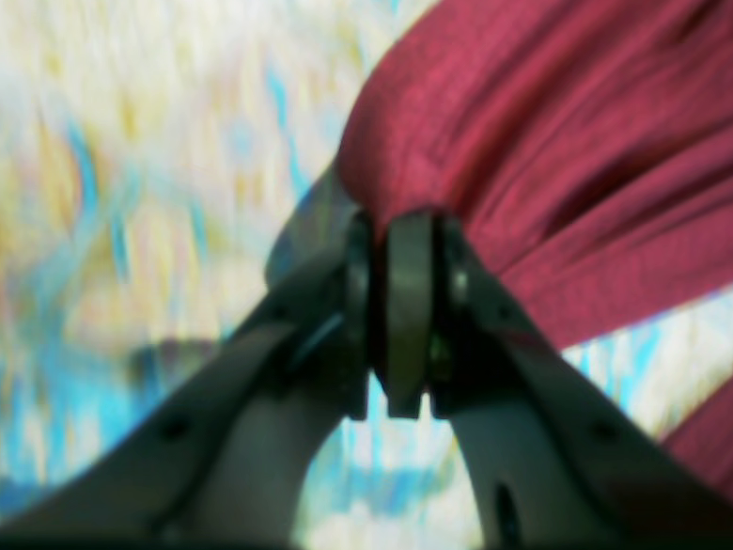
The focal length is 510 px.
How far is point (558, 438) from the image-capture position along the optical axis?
0.061 meters

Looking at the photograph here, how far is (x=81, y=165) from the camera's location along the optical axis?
22.1 centimetres

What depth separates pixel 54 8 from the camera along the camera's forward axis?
22.0 centimetres

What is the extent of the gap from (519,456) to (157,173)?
8.03 inches

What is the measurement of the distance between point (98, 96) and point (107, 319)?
0.094 m

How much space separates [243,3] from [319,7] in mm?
35

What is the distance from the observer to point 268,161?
23.7 centimetres

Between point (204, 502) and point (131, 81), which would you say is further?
point (131, 81)

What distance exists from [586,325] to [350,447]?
13.0cm

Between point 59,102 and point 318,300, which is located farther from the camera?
point 59,102

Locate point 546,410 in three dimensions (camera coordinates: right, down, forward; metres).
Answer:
(0.023, 0.018, 0.065)

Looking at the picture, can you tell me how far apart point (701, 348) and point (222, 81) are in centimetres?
28.0

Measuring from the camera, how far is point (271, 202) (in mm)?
237

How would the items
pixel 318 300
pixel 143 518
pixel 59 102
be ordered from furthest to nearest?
pixel 59 102 → pixel 318 300 → pixel 143 518

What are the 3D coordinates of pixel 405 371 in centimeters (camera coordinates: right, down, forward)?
(0.8, 1.9, 9.9)

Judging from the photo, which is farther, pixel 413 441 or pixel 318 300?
pixel 413 441

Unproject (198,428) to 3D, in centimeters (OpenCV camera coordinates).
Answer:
(-2.1, 1.9, 6.5)

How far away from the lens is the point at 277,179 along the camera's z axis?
0.237m

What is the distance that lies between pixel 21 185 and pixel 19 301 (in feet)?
0.154

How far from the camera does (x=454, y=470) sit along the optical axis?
0.252 meters

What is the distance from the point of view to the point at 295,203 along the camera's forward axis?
23.8 cm

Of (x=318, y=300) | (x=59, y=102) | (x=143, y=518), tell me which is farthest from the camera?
(x=59, y=102)

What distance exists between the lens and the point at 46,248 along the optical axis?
0.217m
